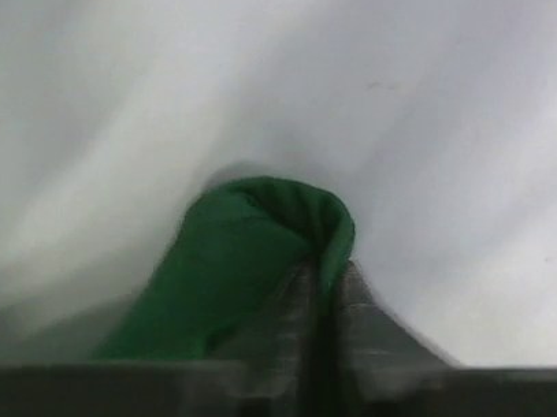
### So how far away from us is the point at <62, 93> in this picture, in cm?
I'd say 14.1 centimetres.

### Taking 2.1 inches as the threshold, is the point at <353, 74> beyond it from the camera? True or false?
True

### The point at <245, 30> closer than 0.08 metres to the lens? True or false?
False

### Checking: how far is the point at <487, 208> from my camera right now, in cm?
Estimated at 13.0 centimetres.

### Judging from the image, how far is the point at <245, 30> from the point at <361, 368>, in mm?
86 millimetres or so.

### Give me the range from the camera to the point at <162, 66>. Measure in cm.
Roughly 13.3 centimetres from the viewpoint.

